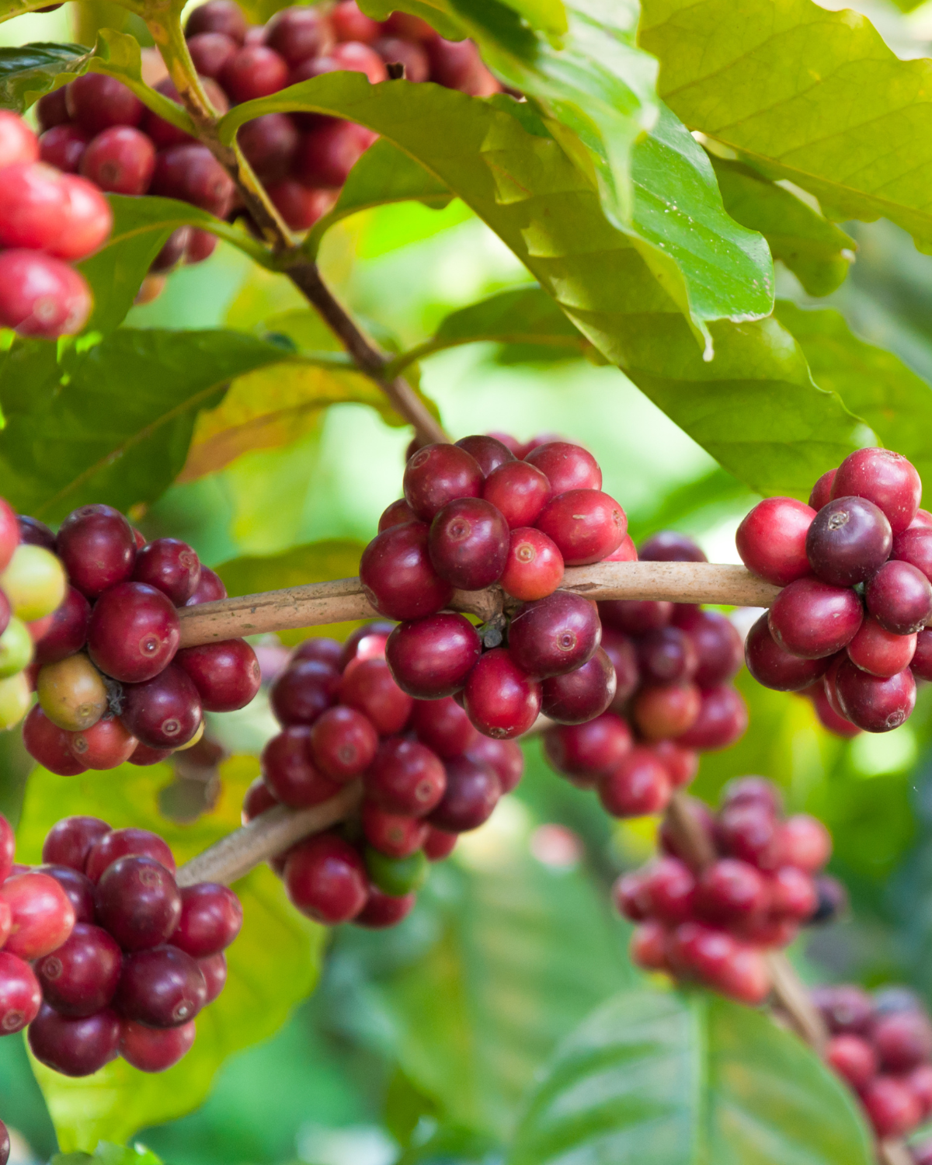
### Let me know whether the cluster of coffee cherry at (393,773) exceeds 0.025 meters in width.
Yes.

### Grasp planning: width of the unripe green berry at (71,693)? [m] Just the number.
0.01

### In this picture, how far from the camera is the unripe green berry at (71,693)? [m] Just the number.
0.28

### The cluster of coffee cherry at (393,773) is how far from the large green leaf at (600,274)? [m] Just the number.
0.10

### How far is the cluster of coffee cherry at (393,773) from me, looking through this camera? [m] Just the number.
0.33

